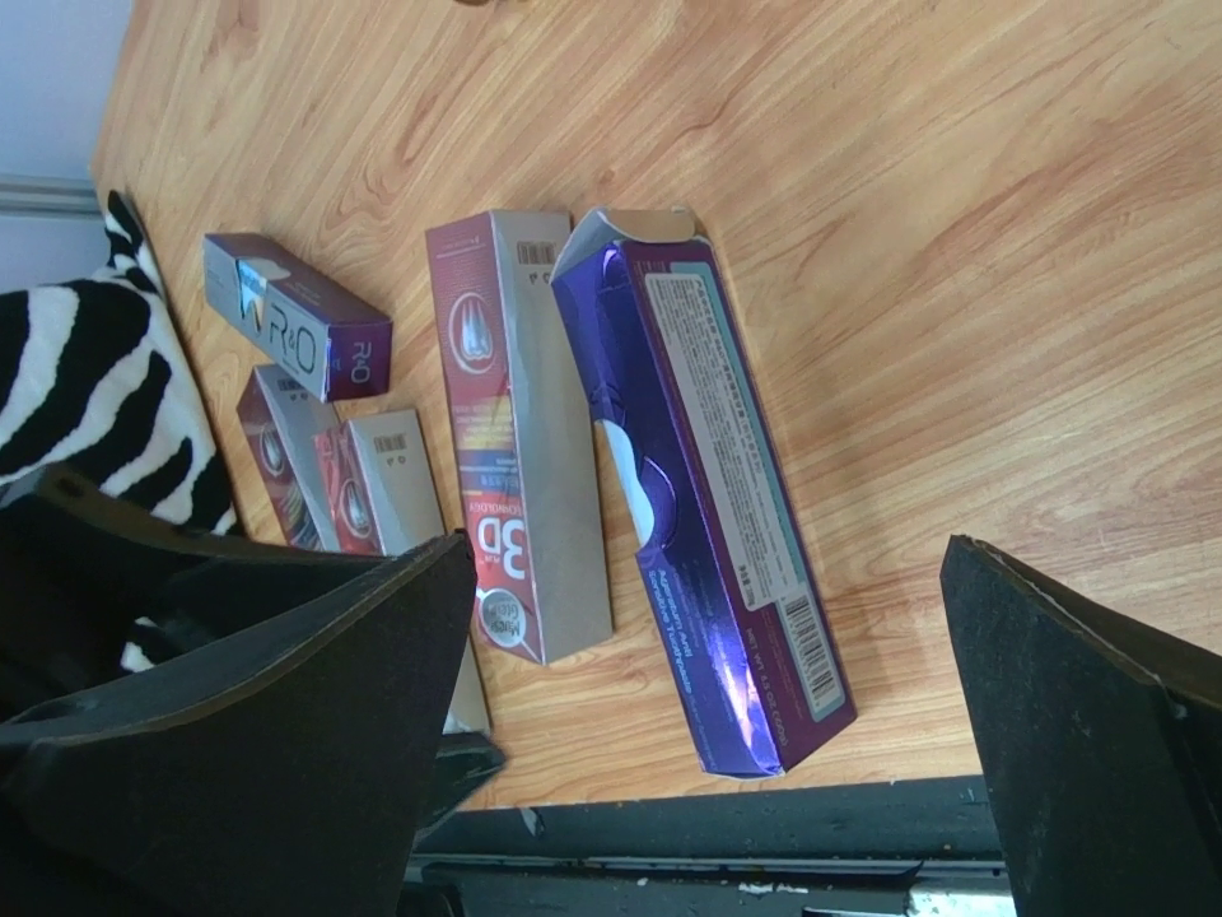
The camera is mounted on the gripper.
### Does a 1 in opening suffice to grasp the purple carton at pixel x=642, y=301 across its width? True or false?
False.

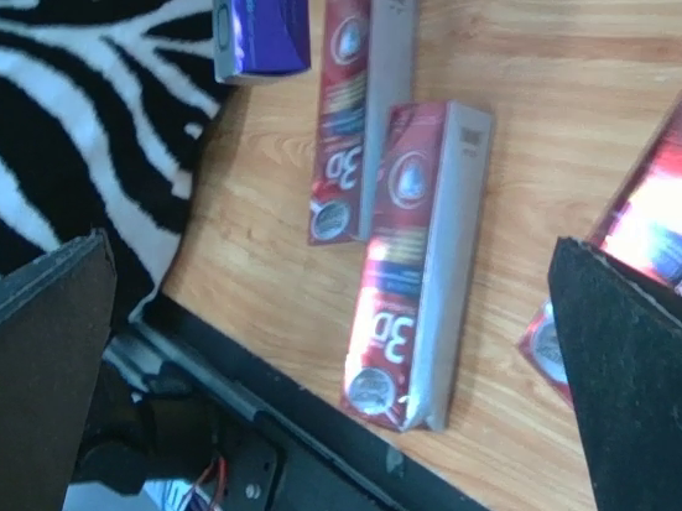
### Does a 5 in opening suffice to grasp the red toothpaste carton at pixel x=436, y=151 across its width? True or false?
True.

